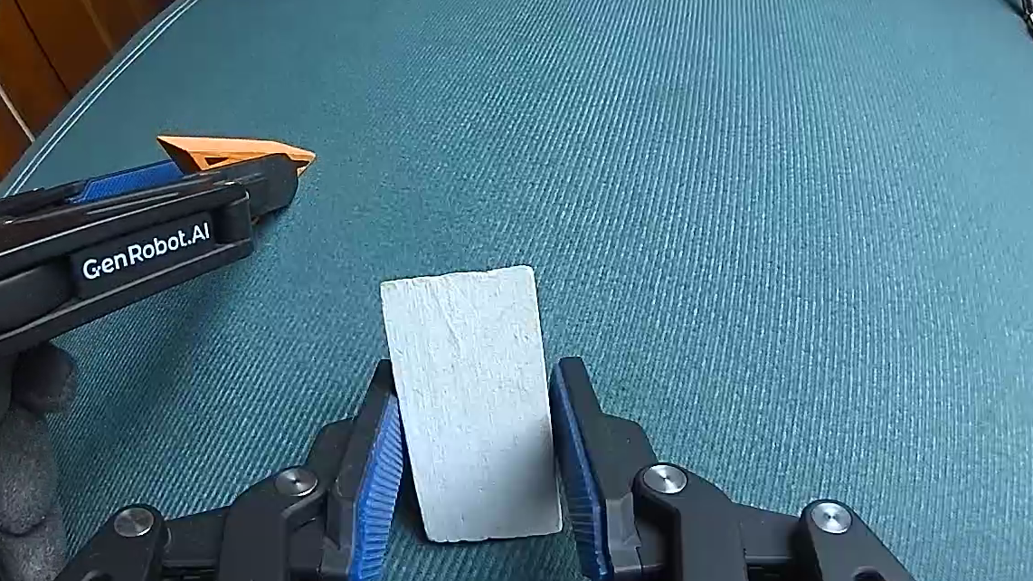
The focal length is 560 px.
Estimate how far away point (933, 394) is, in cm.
10.0
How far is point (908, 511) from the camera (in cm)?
8.5
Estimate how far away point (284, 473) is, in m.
0.078
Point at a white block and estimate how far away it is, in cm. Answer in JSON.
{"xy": [464, 336], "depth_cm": 10.2}
